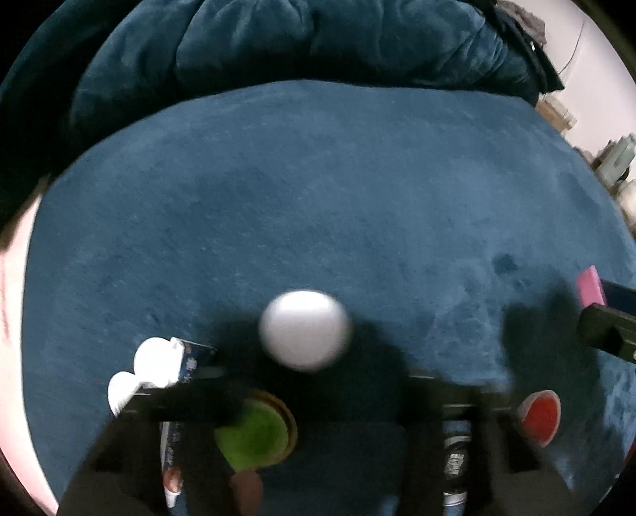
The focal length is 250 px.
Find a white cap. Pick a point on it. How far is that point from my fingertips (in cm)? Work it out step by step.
Where the fingertips would meet: at (316, 328), depth ≈ 13.1 cm
White cap: at (305, 326), depth ≈ 10.9 cm
Ahead = object depth − fingertip depth = 10.9 − 13.1 = -2.2 cm
Right of the fingertips ≈ -0.5 cm
Down from the fingertips ≈ -0.6 cm
Straight-line distance = √(ahead² + right² + down²) = √((-2.2)² + (-0.5)² + (-0.6)²) = 2.3 cm
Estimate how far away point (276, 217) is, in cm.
15.0
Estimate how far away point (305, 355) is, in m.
0.103
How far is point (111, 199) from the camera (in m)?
0.161
